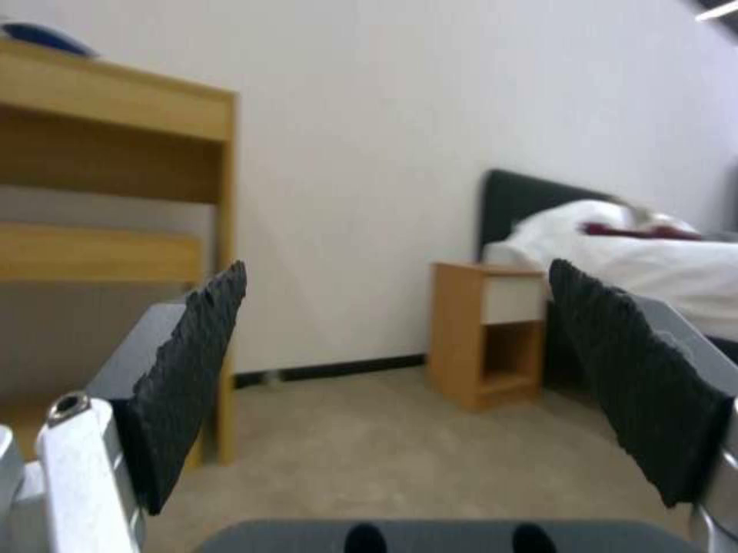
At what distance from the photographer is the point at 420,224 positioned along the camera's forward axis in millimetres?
1928

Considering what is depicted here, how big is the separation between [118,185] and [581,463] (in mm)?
1637

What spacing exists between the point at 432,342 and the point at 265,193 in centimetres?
88.1

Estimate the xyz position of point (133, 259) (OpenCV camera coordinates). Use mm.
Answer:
(-589, -30, 929)

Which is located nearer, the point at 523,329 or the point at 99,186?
the point at 99,186

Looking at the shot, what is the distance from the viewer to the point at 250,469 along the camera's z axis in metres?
1.048

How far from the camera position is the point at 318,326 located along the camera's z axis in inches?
67.30

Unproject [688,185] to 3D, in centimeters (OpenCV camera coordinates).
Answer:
(262.1, -55.4, 304.8)

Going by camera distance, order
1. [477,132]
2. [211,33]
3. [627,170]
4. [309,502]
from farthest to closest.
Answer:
[627,170], [477,132], [211,33], [309,502]

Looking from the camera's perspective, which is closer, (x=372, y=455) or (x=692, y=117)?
(x=372, y=455)

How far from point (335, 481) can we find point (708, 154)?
3822 millimetres

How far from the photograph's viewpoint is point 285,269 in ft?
5.302

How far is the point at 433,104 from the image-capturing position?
1895 mm

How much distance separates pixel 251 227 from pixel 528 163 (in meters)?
1.620

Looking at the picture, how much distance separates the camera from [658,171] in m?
2.828

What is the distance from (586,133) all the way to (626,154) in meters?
0.466

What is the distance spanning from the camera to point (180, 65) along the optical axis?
1.372m

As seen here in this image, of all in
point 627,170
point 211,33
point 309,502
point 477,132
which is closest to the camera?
point 309,502

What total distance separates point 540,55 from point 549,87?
152mm

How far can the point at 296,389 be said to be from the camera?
5.222 feet

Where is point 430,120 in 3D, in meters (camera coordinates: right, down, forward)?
(0.308, -0.591, 1.893)

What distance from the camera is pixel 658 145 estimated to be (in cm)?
278.2
